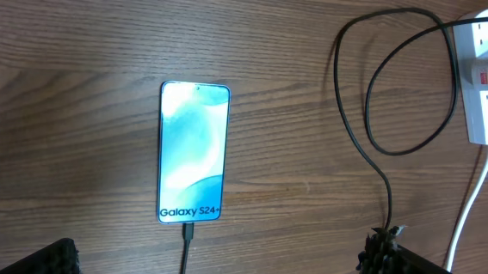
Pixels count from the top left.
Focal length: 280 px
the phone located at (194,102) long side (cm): 16
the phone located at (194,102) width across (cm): 7
